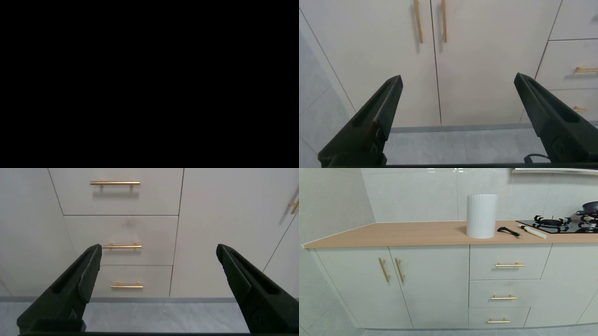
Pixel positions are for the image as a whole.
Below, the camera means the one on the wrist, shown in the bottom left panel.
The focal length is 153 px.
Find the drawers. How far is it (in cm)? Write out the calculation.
Location: (117, 229)
Edge pixels: (70, 241), (174, 241)
Apparent span = 174 - 70 = 104 px
Actual span ≈ 40.0 cm
Depth = focal length · actual span / apparent span = 153 · 40.0 / 104 = 58.8 cm
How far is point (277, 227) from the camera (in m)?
0.546
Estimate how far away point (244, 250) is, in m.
0.607
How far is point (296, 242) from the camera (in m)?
0.586
